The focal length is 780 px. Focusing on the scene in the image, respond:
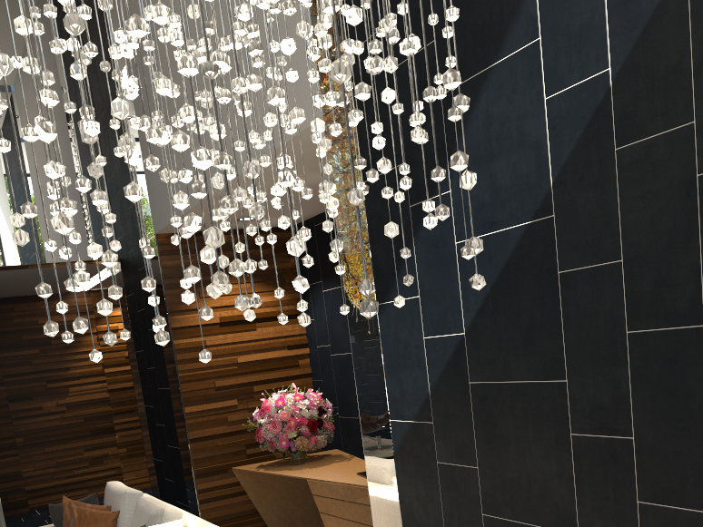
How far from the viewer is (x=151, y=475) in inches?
319

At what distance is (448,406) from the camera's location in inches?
132

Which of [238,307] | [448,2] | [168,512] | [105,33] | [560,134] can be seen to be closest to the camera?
[238,307]

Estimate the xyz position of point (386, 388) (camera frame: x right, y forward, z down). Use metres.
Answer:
(0.17, 3.79, 0.59)

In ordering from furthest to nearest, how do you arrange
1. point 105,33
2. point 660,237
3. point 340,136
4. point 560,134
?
point 105,33, point 340,136, point 560,134, point 660,237

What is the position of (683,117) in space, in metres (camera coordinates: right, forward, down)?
(0.91, 2.35, -0.38)

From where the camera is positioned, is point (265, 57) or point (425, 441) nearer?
point (425, 441)

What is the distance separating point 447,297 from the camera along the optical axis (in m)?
3.32

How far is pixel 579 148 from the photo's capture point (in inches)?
106

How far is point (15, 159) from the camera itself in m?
7.81

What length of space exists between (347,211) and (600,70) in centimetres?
163

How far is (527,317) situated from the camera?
9.53ft

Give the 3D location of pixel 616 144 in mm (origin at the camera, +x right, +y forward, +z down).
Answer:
(794, 2553, -340)

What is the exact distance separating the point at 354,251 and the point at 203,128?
1512mm

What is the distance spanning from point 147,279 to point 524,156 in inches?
59.2

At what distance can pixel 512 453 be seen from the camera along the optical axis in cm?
299

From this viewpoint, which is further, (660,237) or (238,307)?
(660,237)

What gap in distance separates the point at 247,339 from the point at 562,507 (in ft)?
15.6

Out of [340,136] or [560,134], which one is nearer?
[560,134]

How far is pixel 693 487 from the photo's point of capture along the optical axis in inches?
89.7

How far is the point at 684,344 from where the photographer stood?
91.4 inches

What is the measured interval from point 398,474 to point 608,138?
187 cm

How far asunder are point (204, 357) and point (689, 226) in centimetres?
141
